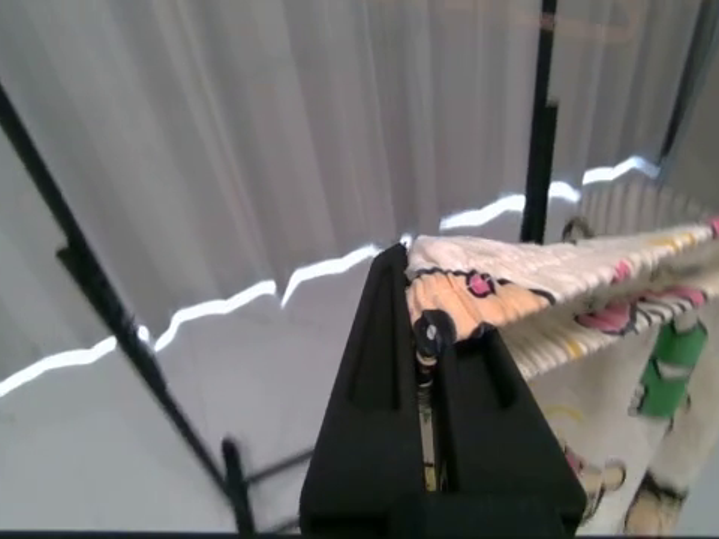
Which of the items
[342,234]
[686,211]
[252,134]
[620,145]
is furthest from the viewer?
[620,145]

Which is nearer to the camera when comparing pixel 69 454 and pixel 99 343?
pixel 69 454

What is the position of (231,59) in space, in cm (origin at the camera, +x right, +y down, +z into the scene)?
(-32.6, -53.8, 125.4)

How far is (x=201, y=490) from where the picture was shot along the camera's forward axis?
1135 millimetres

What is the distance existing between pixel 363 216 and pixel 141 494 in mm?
1038

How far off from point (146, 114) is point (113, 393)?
778mm

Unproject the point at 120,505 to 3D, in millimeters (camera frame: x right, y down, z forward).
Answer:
(-551, 546, 1131)

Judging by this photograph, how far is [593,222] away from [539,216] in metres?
0.315

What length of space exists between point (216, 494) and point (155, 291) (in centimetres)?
67.7

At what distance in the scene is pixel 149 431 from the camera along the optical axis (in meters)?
1.283

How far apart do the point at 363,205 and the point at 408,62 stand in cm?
48.1

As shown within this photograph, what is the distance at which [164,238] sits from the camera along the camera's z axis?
4.816 feet

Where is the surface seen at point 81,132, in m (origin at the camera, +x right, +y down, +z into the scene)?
(-0.689, -0.341, 1.222)

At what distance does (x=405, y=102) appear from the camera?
1.465 m

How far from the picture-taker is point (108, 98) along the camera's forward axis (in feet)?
3.947

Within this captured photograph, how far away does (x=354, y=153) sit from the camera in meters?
1.535

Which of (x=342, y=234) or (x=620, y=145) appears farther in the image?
(x=620, y=145)

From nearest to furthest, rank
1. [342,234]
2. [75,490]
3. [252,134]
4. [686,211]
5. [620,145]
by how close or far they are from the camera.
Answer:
[686,211] < [75,490] < [252,134] < [342,234] < [620,145]

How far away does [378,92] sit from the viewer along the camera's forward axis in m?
1.420

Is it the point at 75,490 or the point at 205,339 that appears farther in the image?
the point at 205,339

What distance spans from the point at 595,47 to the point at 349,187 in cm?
96.4

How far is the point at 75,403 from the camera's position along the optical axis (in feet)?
4.548

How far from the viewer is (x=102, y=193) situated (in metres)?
1.319
